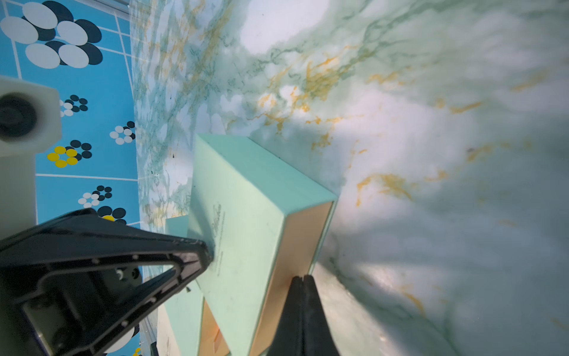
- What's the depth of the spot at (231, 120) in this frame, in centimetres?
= 16.3
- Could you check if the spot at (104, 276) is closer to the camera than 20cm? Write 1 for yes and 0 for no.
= 1
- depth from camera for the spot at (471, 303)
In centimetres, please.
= 6.4
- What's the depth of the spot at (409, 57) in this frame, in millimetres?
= 74
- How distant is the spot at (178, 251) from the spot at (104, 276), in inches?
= 2.0
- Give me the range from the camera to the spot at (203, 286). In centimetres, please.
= 12.8
